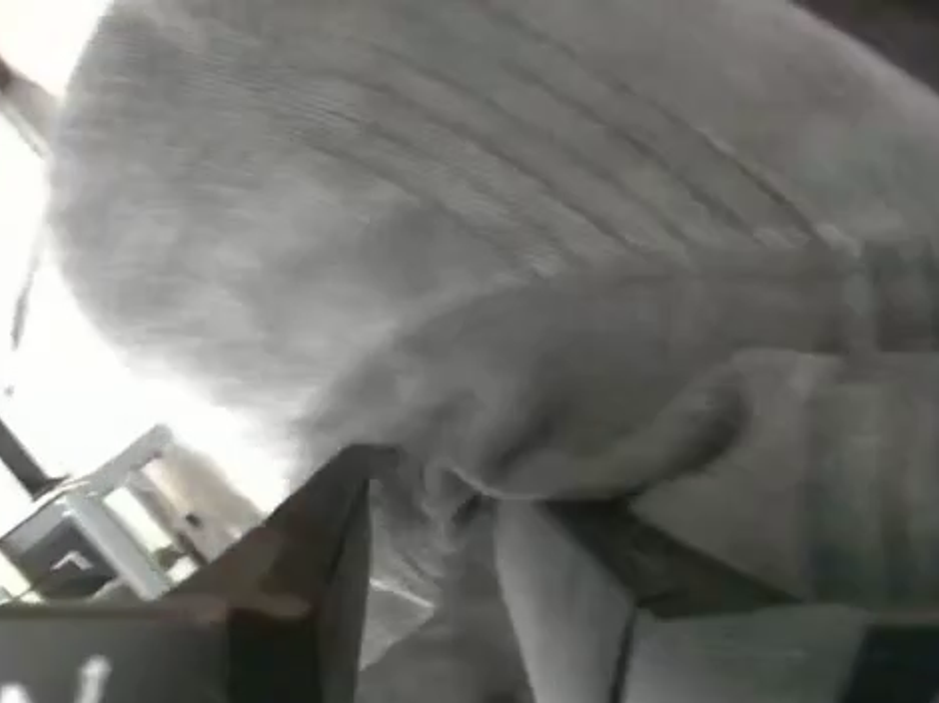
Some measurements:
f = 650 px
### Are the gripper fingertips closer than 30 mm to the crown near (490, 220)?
no

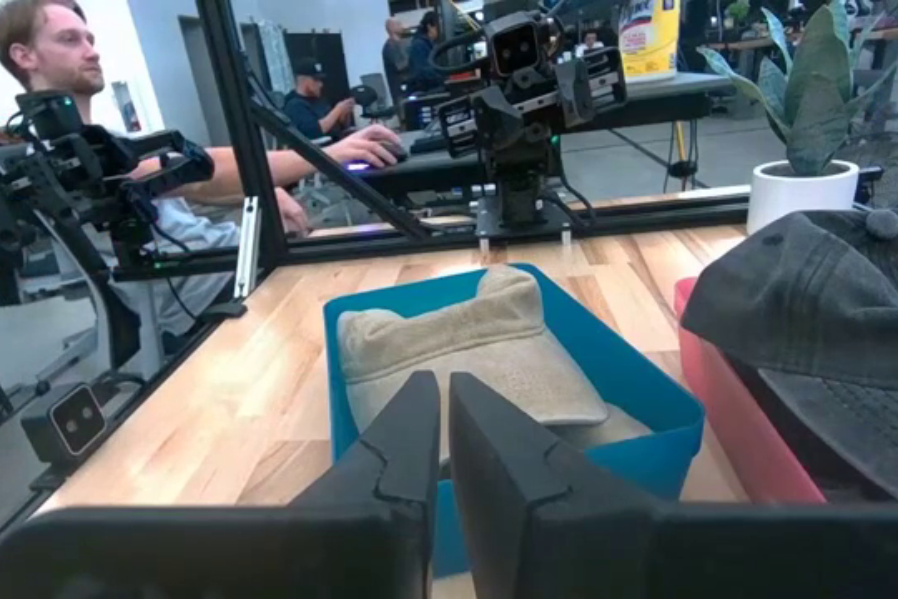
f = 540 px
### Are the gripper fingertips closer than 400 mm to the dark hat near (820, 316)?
yes

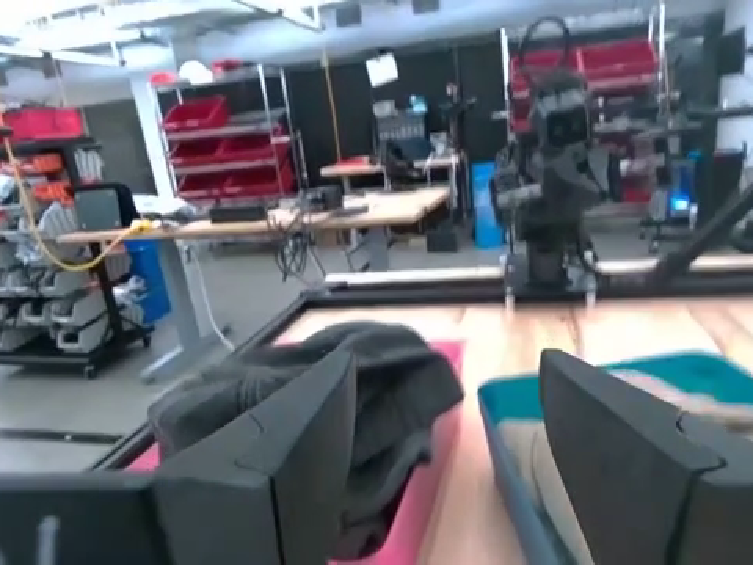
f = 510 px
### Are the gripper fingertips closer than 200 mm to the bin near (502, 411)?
no

